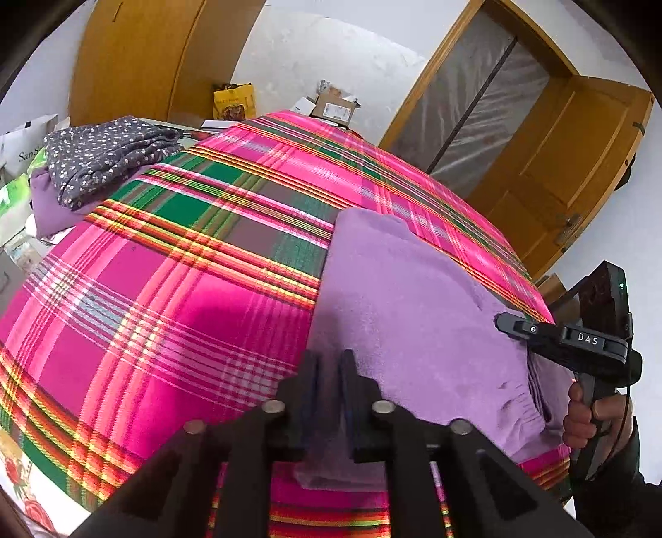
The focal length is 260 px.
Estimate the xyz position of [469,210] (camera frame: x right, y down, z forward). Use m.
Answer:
(0.397, -0.223, 0.607)

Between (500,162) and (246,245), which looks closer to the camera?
(246,245)

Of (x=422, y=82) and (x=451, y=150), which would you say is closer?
(x=422, y=82)

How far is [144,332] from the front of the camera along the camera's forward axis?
0.103 m

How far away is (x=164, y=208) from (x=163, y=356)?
0.121 m

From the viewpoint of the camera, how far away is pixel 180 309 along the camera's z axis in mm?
121

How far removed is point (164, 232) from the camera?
0.146 metres

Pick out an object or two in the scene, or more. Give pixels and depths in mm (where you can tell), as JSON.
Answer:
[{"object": "pink plaid bedspread", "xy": [166, 290], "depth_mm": 124}, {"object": "folded grey dotted garment", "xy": [108, 162]}, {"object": "yellow bag", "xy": [234, 102], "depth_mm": 975}, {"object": "purple fleece garment", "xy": [413, 315], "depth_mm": 163}]

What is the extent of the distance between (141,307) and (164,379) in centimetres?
4.3

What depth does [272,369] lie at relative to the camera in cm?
12.4

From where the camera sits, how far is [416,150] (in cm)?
148.7

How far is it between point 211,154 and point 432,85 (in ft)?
5.435

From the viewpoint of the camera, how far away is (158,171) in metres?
0.183

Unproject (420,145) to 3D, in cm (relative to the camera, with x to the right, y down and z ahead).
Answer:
(63.9, -99.6, 145.1)

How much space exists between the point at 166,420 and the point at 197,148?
11.09 inches

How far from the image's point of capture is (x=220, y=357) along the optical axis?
11.5 cm

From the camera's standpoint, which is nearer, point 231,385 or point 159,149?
point 231,385

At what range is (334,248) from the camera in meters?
0.185
